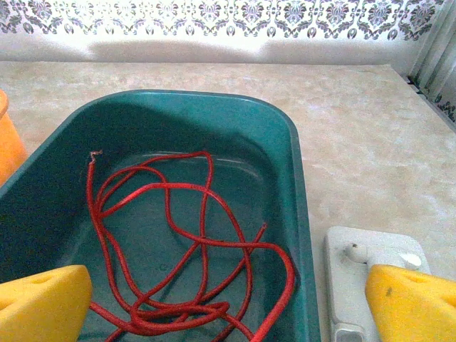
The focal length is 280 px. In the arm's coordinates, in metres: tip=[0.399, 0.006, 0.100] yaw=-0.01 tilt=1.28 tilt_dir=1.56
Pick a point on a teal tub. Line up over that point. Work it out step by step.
Teal tub: pixel (303, 214)
Spot straight below the gripper: below the image
Gap right in the image ≈ 0.037 m
Gap up in the image ≈ 0.045 m
Image right, in the arm's axes = (cos(yaw), sin(yaw)) = (cos(-0.01), sin(-0.01)) = (1.000, -0.010)
Image up, in the arm's axes = (-sin(yaw), cos(yaw)) = (0.010, 1.000)
Move = gap right × image right + gap up × image up = 0.037 × (1.000, -0.010) + 0.045 × (0.010, 1.000) = (0.037, 0.045) m
New position = tip + move = (0.399, 0.006) + (0.037, 0.045) = (0.436, 0.051) m
Length of the move = √(0.037² + 0.045²) = 0.058 m
Lined up before moving (within 0.02 m)? 0.058 ≥ 0.02, so no
